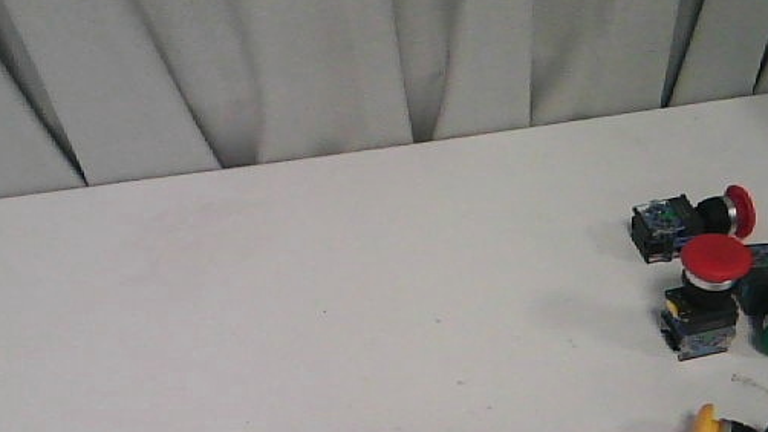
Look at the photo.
Would a finger opening of 2 cm be wide enough for the red button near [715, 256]?
No
Left or right: in which direction does the red button need to move to be horizontally centred, with the camera kept still?
left
